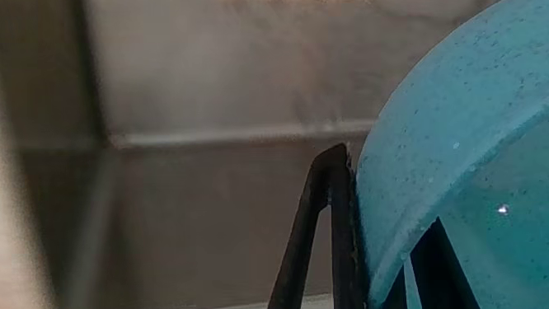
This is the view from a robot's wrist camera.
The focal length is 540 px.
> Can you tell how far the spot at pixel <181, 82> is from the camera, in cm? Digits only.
45.7
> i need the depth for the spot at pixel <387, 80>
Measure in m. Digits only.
0.505
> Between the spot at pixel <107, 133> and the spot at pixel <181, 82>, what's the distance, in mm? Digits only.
74
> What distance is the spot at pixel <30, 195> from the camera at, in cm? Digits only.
25.2
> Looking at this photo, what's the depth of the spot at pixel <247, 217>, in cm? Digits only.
38.7
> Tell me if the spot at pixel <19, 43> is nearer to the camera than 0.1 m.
No.
